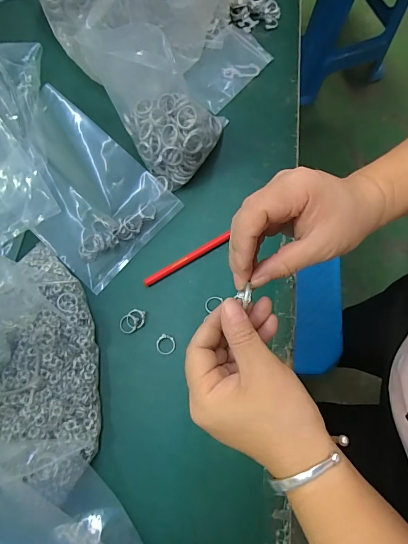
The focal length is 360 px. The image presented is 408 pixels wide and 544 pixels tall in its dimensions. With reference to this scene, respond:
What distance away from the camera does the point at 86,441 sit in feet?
1.152

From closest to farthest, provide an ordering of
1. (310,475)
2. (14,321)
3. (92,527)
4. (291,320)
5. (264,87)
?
1. (310,475)
2. (92,527)
3. (14,321)
4. (291,320)
5. (264,87)

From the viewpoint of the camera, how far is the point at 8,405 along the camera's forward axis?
35.6 centimetres

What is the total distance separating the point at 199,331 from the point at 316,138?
3.927ft

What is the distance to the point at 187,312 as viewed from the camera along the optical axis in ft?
1.336

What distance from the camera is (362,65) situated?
4.075ft

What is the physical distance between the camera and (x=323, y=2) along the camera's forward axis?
1.062m

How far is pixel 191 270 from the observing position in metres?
0.426

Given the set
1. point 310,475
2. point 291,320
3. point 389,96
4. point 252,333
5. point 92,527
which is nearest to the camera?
point 310,475

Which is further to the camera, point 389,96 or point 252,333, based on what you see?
point 389,96

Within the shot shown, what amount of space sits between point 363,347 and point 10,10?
31.62 inches

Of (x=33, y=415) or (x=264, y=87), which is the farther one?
(x=264, y=87)

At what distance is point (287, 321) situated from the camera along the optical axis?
41.0cm

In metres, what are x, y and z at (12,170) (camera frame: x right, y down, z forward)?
(-0.227, -0.120, 0.420)

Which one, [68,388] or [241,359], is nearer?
[241,359]

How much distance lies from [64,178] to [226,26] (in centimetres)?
32.0

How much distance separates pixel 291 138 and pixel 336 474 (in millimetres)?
399

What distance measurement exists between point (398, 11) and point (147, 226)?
123.0 cm

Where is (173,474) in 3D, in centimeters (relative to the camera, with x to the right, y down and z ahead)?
(-3.2, 20.8, 36.4)

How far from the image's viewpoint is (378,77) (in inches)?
51.48

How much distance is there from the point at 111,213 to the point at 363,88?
1303mm

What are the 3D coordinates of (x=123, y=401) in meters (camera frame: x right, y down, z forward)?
(-0.087, 0.140, 0.383)

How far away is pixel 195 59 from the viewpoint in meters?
0.482
